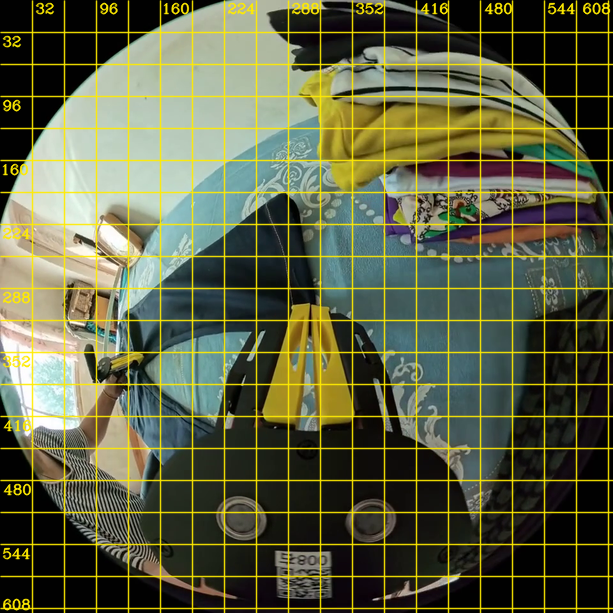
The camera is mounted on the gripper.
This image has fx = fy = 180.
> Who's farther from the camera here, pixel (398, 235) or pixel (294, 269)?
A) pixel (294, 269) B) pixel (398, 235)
A) pixel (294, 269)
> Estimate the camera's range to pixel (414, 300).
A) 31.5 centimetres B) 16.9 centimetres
B) 16.9 centimetres
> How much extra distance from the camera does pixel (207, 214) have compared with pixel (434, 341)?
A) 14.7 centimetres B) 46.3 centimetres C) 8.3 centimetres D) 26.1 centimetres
D) 26.1 centimetres
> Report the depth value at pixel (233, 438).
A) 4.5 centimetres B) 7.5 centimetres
A) 4.5 centimetres
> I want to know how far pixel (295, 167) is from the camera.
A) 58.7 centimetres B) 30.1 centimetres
B) 30.1 centimetres
